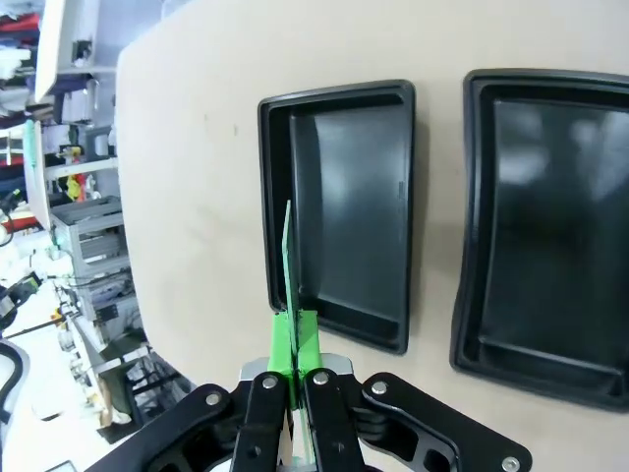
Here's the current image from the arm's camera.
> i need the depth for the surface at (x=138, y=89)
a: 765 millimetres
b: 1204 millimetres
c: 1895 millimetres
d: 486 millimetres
d
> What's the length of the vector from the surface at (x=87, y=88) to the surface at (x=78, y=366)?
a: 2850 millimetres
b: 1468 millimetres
a
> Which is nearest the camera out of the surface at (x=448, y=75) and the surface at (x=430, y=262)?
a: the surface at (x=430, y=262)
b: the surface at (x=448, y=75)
b
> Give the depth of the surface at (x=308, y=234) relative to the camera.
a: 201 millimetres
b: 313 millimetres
b
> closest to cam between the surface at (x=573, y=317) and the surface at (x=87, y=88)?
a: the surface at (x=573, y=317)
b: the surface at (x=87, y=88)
a
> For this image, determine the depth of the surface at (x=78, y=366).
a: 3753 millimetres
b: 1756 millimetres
b
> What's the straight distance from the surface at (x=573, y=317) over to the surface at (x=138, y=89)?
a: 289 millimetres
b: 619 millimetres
b
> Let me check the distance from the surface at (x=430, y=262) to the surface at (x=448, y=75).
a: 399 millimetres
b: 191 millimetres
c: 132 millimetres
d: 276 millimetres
c
